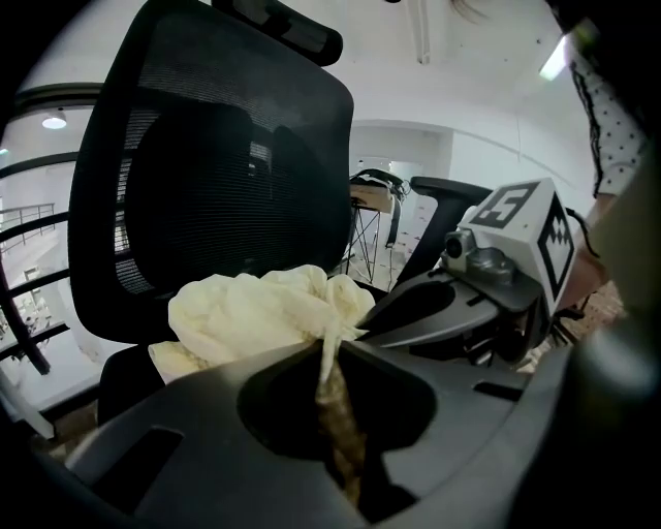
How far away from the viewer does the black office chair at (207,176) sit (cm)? 14.7cm.
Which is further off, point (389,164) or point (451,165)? Point (389,164).
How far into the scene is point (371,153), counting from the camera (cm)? 357.2cm.
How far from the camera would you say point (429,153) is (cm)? 267.8cm.
